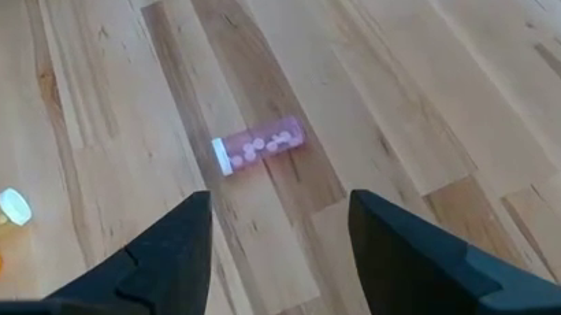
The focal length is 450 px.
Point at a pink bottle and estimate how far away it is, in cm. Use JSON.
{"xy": [257, 145], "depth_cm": 31.8}
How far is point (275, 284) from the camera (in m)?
0.283
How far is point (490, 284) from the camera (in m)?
0.062
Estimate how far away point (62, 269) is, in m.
0.303
